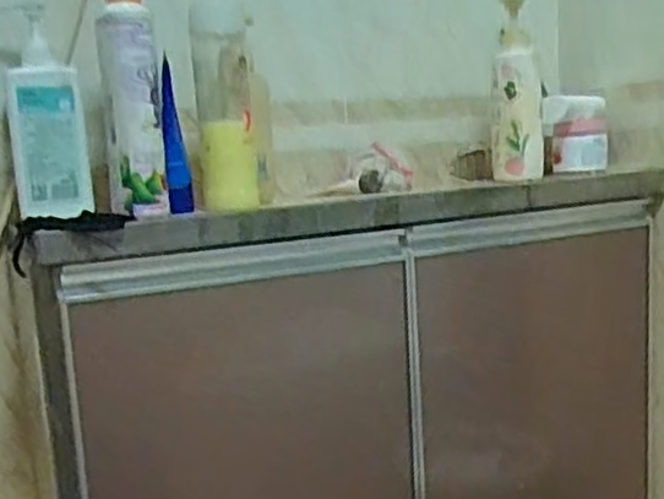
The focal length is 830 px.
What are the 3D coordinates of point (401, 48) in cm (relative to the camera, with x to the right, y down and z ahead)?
(8.8, -25.6, 108.2)

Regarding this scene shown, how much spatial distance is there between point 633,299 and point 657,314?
35 mm

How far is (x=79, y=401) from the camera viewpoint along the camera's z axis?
2.476 feet

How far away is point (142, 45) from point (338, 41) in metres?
0.343

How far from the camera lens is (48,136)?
816mm

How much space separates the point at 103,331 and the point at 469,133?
597 mm

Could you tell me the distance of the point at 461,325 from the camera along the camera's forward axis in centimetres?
127.5

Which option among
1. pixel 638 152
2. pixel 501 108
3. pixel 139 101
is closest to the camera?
pixel 139 101

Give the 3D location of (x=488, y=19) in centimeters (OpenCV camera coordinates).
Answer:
(20.2, -29.8, 110.5)

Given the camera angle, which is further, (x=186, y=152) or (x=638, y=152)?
(x=638, y=152)

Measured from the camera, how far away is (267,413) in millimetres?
900

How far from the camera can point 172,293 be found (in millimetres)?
798

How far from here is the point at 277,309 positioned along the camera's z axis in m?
0.884

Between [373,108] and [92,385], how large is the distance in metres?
0.524

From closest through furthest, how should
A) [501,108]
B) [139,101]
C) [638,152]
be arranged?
[139,101]
[501,108]
[638,152]

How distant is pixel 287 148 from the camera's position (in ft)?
3.353

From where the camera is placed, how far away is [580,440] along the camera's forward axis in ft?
3.962

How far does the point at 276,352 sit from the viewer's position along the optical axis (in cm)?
89.4

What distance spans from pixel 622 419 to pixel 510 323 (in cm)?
21.3

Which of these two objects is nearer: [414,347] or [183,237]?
[183,237]

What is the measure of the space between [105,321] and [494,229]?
45.5 centimetres

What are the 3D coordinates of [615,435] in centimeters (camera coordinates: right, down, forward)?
(39.7, 26.2, 116.3)

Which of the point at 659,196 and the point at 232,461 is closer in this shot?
the point at 232,461
